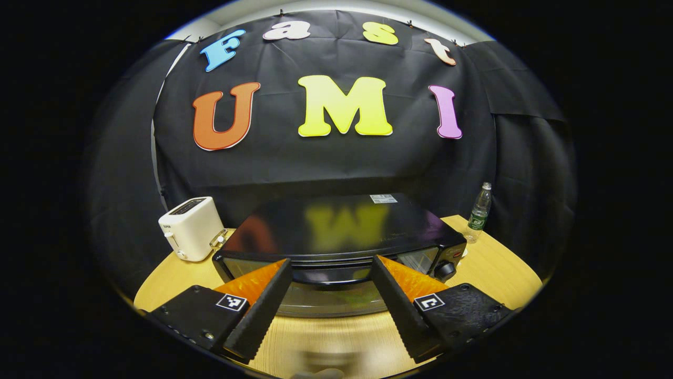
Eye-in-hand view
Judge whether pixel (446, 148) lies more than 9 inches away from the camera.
yes

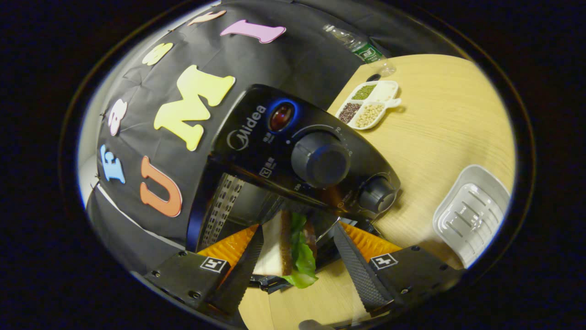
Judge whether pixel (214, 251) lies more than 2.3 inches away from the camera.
yes

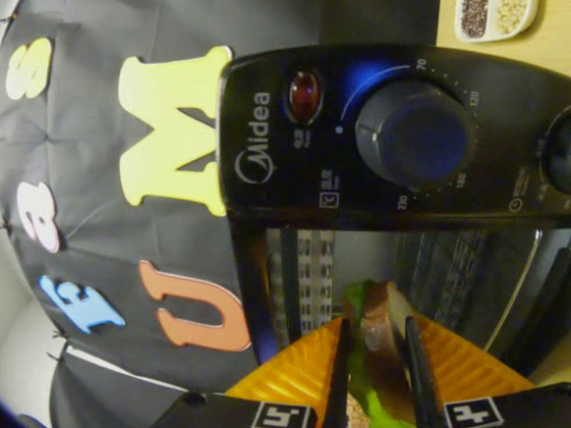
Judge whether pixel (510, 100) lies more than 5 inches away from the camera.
no

